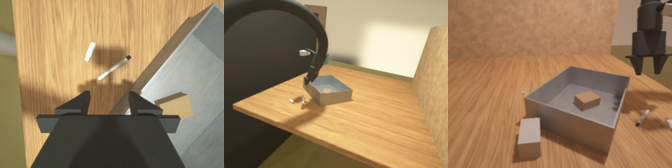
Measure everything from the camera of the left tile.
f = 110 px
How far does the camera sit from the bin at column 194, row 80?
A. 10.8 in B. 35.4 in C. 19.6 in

A. 10.8 in

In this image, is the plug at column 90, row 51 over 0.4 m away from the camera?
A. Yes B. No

B. No

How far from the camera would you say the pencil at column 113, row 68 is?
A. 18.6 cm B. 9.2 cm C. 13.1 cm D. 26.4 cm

D. 26.4 cm

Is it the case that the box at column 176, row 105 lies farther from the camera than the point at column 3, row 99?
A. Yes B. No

B. No

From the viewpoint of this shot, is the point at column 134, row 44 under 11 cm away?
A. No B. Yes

A. No

